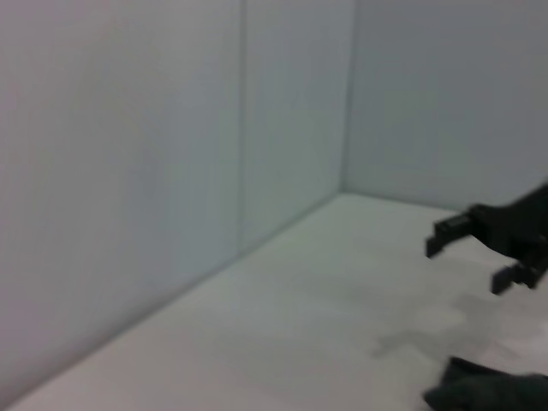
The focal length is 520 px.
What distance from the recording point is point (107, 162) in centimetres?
51.7

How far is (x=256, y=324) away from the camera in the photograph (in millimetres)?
605

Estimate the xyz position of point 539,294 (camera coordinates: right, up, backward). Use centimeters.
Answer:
(35.6, -11.4, -69.3)

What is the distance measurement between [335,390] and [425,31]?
671mm

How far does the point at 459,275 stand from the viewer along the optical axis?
0.740m

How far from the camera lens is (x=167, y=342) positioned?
56.7cm

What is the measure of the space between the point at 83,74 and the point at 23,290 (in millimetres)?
201

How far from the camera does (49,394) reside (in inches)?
19.13

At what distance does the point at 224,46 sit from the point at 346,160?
1.581 ft

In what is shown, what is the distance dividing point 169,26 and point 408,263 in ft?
1.527

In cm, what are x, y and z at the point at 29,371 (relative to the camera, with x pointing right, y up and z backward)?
(-22.4, -15.3, -49.4)

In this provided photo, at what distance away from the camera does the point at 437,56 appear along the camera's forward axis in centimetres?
91.9

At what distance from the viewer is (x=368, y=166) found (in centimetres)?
103.9

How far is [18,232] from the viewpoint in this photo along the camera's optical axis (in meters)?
0.451

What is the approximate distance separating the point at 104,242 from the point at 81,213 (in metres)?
0.046

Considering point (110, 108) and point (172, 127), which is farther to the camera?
point (172, 127)

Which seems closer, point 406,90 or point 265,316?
point 265,316

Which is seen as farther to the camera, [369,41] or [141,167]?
[369,41]

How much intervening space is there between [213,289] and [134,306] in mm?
114

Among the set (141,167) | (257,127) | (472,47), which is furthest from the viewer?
(472,47)

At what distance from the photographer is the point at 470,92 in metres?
0.911

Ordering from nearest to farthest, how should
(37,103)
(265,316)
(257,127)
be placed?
(37,103), (265,316), (257,127)

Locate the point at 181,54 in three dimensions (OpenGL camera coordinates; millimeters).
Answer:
(-95, 168, -573)
